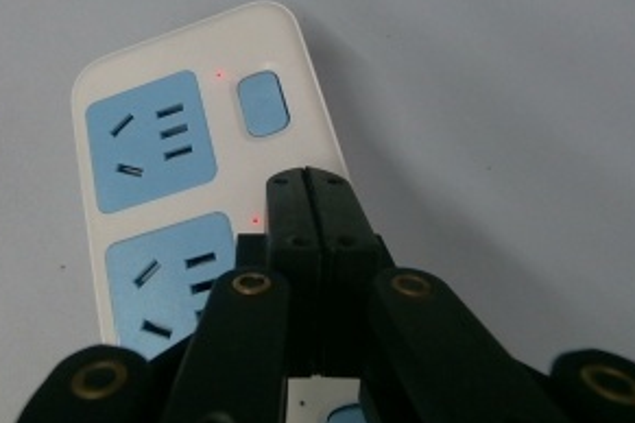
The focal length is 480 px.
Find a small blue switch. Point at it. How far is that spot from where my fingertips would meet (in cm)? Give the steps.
Where the fingertips would meet: pixel (292, 199), depth ≈ 11.2 cm
Small blue switch: pixel (267, 114), depth ≈ 12.3 cm
Ahead = object depth - fingertip depth = 12.3 - 11.2 = 1.1 cm
Right of the fingertips ≈ -0.6 cm
Down from the fingertips ≈ -2.1 cm
Total distance = √(ahead² + right² + down²) = √(1.1² + (-0.6)² + (-2.1)²) = 2.4 cm
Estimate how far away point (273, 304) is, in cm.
6.6
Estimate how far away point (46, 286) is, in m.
0.156
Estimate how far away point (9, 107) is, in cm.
18.1
